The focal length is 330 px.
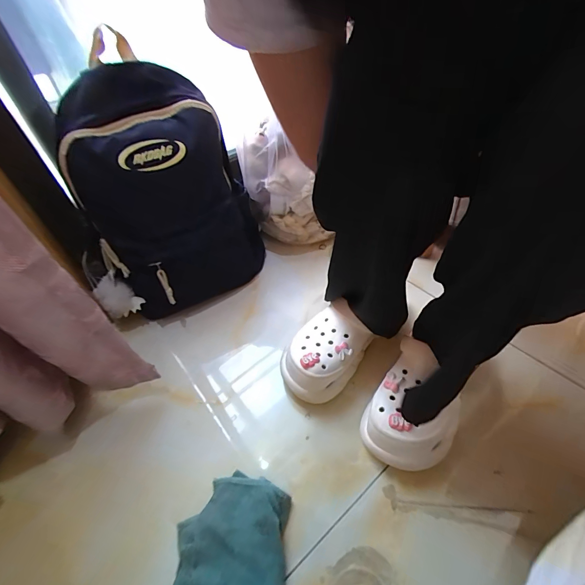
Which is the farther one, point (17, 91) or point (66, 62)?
point (66, 62)

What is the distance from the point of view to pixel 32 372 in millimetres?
417

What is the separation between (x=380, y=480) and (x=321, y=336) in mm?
200

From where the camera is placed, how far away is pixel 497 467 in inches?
16.28

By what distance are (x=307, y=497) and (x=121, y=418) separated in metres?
0.30

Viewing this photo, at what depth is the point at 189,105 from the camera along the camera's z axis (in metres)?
0.51

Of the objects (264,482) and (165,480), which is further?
(165,480)

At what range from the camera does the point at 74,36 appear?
0.88 m

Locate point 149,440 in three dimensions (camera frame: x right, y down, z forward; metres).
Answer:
(-0.207, 0.214, 0.480)

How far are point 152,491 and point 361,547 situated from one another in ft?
0.89

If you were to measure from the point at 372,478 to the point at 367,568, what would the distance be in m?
0.09

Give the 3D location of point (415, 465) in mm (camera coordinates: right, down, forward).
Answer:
(151, 212, 408)

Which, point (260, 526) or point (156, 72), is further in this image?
point (156, 72)

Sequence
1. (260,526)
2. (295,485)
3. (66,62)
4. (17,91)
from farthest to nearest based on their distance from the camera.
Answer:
(66,62) > (17,91) > (295,485) > (260,526)

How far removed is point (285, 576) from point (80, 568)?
0.782ft

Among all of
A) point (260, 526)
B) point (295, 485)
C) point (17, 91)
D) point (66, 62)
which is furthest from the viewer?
point (66, 62)

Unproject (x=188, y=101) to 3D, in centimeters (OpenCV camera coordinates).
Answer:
(-15.8, -29.2, 50.7)

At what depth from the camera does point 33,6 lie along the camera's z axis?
802mm

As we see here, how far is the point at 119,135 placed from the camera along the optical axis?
477mm

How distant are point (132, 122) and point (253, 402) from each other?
0.46 m

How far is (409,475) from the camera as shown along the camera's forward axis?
1.378 feet

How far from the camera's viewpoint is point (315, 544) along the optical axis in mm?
382

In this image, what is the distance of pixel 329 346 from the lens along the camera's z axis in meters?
0.48
